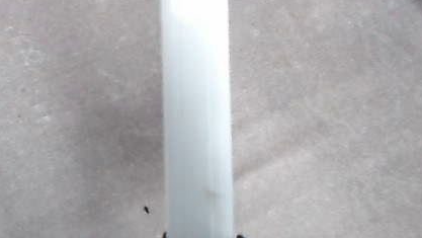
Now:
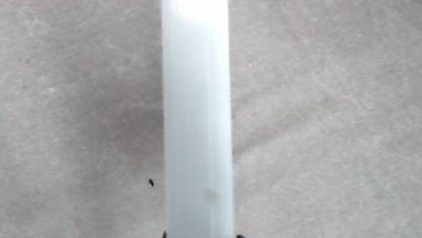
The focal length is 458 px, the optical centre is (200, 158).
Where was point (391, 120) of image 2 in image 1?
[384, 143]
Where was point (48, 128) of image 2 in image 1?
[42, 156]
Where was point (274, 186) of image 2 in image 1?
[269, 212]
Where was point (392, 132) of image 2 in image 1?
[385, 155]
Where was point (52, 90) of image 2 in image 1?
[47, 118]
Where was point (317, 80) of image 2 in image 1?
[310, 105]
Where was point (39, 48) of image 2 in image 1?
[35, 76]
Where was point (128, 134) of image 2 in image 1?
[122, 161]
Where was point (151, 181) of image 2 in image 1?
[146, 208]
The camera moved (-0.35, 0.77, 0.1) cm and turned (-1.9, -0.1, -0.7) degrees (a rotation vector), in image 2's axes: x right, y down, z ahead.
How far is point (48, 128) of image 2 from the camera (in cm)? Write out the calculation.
Match in image 1: (42, 156)
Lens distortion: small
With the camera's turn undone = (42, 156) rotated by (1.9, 0.1, 0.7) degrees = (43, 139)
Disparity in y = 139 - 128 = 11 px
Pixels from centre = 139 - 158 = -19 px
Depth = (focal length * move down - pixels from centre * move ahead) / disparity = (458 * 0.77 - (-19) * 0.1) / 11 = (352.66 - (-1.9)) / 11 = 354.56 / 11 = 32.2 cm
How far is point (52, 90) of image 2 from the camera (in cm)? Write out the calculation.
Match in image 1: (47, 118)
Lens distortion: small
With the camera's turn undone = (47, 118) rotated by (1.9, 0.1, 0.7) degrees = (48, 101)
Disparity in y = 101 - 90 = 11 px
Pixels from centre = 101 - 158 = -57 px
Depth = (focal length * move down - pixels from centre * move ahead) / disparity = (458 * 0.77 - (-57) * 0.1) / 11 = (352.66 - (-5.7)) / 11 = 358.36 / 11 = 32.6 cm
